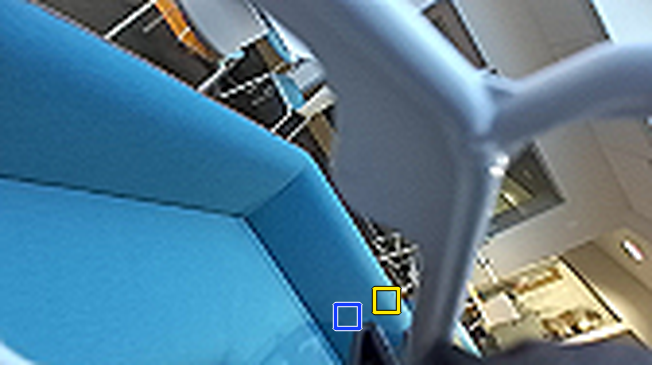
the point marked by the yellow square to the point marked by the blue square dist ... 0.15 metres.
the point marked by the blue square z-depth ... 1.25 metres.
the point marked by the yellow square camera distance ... 1.24 metres.
